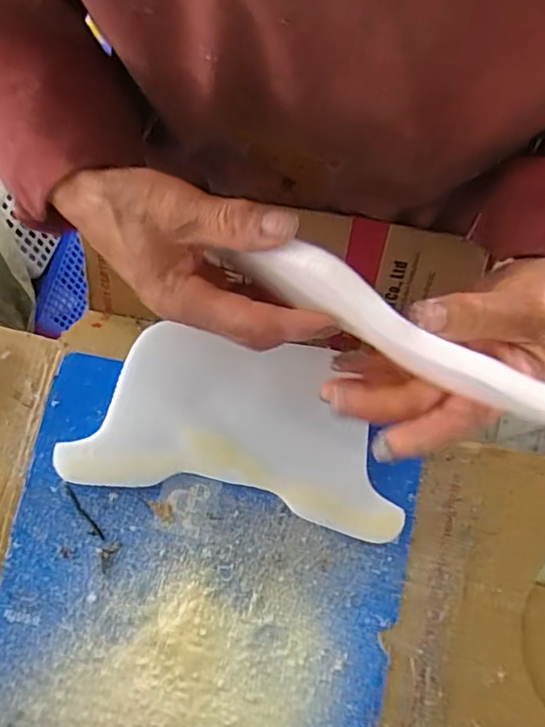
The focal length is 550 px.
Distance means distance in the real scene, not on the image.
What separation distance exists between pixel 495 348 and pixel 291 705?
0.974 feet

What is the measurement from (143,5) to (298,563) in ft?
1.218

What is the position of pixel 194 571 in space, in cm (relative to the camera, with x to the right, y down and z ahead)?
(-5.9, 15.8, 41.7)

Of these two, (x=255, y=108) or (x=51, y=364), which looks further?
(x=51, y=364)

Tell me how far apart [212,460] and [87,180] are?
0.219m

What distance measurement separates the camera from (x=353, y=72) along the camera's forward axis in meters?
0.278

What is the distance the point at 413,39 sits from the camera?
25.8 cm

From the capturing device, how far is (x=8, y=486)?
17.13 inches

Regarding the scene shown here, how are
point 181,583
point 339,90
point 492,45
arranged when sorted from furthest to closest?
point 181,583 > point 339,90 > point 492,45

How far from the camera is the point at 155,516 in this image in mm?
426

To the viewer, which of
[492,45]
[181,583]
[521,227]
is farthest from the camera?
[181,583]

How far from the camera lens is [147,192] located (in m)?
0.277

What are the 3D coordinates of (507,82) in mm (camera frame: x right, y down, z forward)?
(119, -143, 279)

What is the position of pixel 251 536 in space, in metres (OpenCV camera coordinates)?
(-0.016, 0.133, 0.423)

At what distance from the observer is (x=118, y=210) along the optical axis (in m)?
0.280

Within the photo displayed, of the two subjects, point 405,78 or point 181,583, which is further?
point 181,583

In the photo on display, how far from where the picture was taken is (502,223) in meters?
0.353

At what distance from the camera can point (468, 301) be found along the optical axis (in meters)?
0.270

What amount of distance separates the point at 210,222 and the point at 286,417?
20.0 cm

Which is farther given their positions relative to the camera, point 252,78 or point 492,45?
point 252,78

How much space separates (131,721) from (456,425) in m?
0.324

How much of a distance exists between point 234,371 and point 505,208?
0.742 ft

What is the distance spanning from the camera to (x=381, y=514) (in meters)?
0.413
